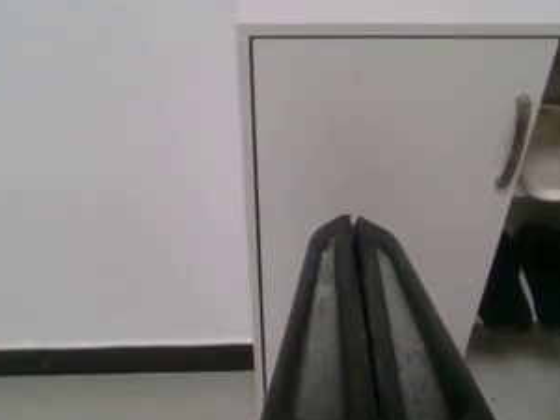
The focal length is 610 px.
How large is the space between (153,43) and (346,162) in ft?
1.284

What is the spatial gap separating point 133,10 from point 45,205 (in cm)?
37.1

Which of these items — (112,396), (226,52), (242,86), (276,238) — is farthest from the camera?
(112,396)

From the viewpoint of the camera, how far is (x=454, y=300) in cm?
75.0

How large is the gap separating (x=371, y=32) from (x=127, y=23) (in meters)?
0.435

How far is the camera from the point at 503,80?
0.567m

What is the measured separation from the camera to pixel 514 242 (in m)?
0.994

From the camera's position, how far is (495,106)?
585 mm

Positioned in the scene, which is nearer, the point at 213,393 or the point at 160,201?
the point at 160,201

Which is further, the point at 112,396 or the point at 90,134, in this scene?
the point at 112,396

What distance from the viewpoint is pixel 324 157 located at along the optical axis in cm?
60.6

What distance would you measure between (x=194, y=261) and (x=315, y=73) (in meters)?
0.627

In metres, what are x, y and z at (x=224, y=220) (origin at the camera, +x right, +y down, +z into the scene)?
(-0.094, 0.019, 1.053)

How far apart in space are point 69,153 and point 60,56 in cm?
15.5

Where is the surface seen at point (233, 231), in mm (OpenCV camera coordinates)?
(-79, 38, 1056)

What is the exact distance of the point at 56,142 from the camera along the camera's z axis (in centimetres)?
95.3

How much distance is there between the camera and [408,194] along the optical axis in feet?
2.105

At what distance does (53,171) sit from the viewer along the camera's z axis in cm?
98.5

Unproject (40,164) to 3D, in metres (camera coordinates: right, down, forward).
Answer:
(-0.374, -0.070, 0.974)

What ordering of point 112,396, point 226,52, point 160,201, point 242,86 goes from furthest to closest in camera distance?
point 112,396
point 160,201
point 226,52
point 242,86

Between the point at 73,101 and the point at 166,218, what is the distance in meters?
0.243

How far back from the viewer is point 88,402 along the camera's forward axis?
1227 mm

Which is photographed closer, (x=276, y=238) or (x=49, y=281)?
(x=276, y=238)
